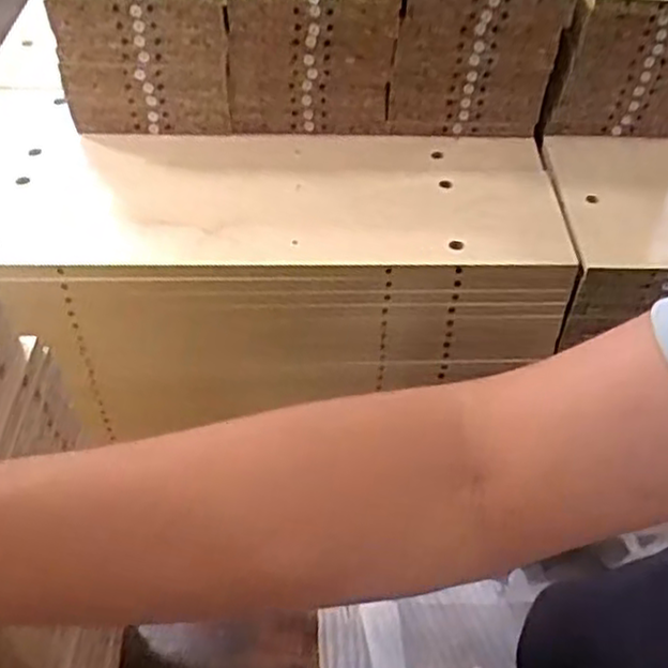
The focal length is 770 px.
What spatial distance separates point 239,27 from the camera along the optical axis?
0.82 m

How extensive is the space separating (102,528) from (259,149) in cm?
68.6

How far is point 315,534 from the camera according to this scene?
0.27m

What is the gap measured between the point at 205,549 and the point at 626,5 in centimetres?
75.4

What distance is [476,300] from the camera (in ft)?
2.43

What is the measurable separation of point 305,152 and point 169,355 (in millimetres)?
270

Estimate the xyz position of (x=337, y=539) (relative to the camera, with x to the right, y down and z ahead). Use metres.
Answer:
(0.002, 0.073, 0.271)

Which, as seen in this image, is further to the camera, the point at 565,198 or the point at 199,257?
the point at 565,198

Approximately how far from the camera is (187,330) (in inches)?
30.21

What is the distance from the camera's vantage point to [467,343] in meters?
0.78

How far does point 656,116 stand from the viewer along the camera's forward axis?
881 mm

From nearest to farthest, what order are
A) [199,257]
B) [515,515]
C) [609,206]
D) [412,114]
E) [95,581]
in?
[95,581], [515,515], [199,257], [609,206], [412,114]

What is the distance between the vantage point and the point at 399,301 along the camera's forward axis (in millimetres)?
742

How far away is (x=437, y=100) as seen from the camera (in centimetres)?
87.8

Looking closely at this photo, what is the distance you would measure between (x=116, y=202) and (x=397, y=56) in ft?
1.06

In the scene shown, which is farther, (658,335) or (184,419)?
(184,419)

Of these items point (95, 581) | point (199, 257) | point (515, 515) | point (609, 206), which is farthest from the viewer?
point (609, 206)

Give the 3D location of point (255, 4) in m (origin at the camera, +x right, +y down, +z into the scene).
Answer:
(-0.072, -0.316, 0.803)

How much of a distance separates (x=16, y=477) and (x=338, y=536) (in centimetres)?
10.5

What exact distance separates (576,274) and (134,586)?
0.58m

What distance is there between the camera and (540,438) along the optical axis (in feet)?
0.88

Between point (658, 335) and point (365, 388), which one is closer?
point (658, 335)

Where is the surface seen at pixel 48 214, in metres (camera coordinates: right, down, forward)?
(-0.266, -0.109, 0.782)
